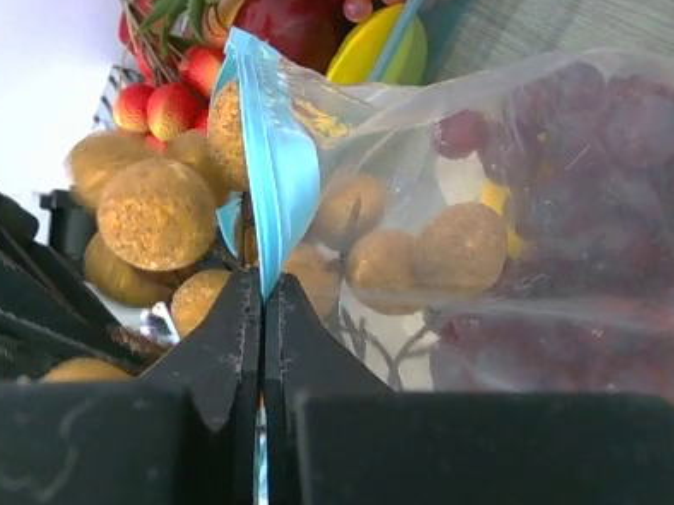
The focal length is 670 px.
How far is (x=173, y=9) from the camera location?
1.500ft

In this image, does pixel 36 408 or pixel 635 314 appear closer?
pixel 36 408

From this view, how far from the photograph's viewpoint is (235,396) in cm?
7.8

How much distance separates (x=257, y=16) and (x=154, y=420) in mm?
432

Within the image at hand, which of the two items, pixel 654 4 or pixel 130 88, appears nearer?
pixel 654 4

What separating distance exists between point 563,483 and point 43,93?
854mm

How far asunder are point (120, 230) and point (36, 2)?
0.655 meters

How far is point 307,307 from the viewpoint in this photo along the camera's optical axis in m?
0.118

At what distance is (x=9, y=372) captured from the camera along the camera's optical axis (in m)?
0.162

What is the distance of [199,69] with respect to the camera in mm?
457

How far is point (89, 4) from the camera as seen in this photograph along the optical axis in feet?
2.417

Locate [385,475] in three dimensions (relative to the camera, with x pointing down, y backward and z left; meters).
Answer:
(0.011, -0.034, -0.002)

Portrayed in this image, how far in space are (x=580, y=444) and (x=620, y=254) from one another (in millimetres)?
244

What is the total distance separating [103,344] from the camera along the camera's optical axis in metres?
0.172

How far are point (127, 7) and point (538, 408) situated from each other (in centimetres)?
50.0

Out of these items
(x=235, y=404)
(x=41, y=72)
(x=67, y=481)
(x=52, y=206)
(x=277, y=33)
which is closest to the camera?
(x=67, y=481)

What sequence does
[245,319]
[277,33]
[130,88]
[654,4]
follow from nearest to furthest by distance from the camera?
[245,319] → [654,4] → [277,33] → [130,88]

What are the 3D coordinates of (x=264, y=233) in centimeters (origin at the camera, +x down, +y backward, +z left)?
(-0.4, -12.8, 1.4)

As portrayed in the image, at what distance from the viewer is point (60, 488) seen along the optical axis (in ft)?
0.104

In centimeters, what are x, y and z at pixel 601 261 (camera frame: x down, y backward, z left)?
(0.3, -25.9, -9.8)

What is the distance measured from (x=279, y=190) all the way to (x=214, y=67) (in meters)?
0.351

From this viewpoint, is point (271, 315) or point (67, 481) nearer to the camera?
point (67, 481)

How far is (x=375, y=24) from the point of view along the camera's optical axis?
1.348 feet
